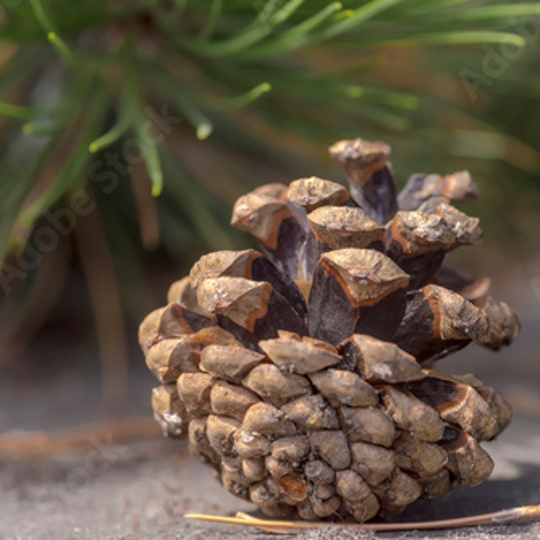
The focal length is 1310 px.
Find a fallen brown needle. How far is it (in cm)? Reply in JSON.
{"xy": [414, 526], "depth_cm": 17.6}
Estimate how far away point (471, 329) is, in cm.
17.6
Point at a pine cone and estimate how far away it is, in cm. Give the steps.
Position in the image: (333, 346)
Edge pixels: (253, 502), (424, 175)
Apparent size = sqrt((424 - 253)^2 + (502 - 175)^2) = 369 px
Physical size: about 5.0 cm
Depth = focal length * physical size / apparent size = 1310 * 5.0 / 369 = 17.8 cm
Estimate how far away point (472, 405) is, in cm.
17.6
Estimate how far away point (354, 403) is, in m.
0.170
